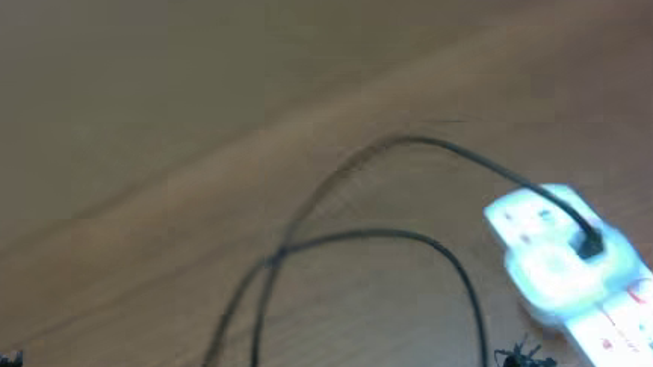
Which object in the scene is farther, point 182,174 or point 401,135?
point 182,174

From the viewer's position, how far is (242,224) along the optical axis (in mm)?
520

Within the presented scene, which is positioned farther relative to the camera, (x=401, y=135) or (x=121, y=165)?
(x=121, y=165)

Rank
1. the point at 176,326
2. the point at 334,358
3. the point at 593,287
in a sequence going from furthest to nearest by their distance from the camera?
1. the point at 176,326
2. the point at 334,358
3. the point at 593,287

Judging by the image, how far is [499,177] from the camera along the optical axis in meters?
0.454

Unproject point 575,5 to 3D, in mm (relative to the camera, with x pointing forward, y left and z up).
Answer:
(564, -261, 189)

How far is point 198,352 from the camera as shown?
0.433 meters

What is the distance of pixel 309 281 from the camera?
0.446 meters

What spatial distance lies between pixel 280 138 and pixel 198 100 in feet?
0.350

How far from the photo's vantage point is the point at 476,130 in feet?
1.626

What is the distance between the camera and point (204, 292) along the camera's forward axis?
477mm

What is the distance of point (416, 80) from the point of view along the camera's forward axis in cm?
57.3

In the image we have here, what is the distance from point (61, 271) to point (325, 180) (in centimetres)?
35.2

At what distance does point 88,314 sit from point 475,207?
41.4 centimetres

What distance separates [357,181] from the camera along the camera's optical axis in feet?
1.656

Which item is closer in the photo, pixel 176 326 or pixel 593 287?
pixel 593 287

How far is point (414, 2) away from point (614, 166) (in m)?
0.268

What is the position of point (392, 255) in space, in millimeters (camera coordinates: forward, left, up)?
(437, -55, -63)

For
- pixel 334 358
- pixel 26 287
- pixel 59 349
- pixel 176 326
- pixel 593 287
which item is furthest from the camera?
pixel 26 287

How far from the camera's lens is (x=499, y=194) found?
0.442m

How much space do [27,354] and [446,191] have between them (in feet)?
1.567

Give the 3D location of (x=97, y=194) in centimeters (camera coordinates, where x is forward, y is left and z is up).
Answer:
(61.6, 30.4, -1.4)

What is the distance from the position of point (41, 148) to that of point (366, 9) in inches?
16.25
